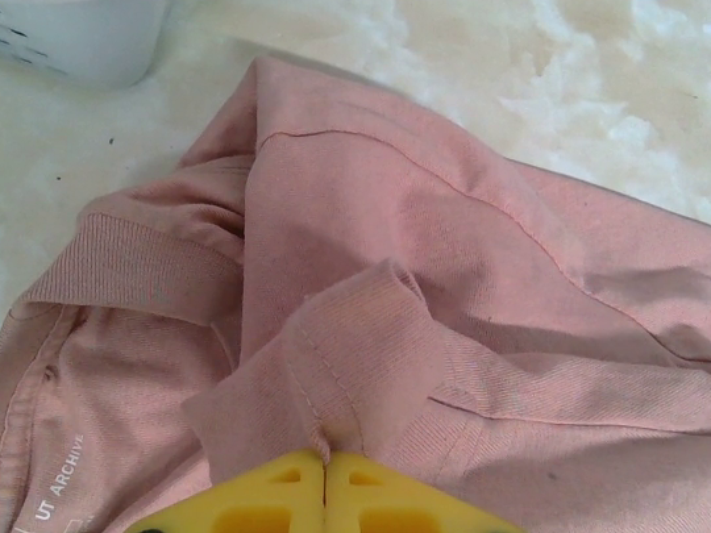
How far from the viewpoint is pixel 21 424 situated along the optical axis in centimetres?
15.0

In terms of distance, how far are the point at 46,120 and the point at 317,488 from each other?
163 mm

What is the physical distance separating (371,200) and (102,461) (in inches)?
4.59

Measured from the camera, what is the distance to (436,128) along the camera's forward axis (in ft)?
0.635

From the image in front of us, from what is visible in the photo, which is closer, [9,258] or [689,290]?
[9,258]

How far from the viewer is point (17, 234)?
0.162 meters

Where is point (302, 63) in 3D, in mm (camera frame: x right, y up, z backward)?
(-21, 78, -201)

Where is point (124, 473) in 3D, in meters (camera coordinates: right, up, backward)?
(-0.071, -0.063, -0.151)

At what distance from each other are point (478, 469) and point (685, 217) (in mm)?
145

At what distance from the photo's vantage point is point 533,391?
17.3cm

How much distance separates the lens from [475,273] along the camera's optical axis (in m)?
0.182

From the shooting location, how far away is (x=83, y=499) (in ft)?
0.478

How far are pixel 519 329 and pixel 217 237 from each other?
0.358 ft

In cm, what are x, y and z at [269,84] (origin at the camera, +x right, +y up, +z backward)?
(-2.9, 6.1, -17.5)

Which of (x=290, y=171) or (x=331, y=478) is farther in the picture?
(x=290, y=171)

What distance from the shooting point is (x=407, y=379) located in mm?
101

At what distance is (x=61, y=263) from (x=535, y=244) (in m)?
0.159

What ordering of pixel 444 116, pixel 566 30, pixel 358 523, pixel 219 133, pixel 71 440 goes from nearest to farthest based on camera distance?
pixel 358 523 → pixel 71 440 → pixel 219 133 → pixel 444 116 → pixel 566 30

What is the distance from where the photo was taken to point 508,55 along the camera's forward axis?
0.738ft

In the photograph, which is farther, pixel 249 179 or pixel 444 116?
pixel 444 116

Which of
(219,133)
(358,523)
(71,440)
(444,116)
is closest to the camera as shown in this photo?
(358,523)

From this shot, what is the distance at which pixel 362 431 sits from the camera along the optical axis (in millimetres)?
95
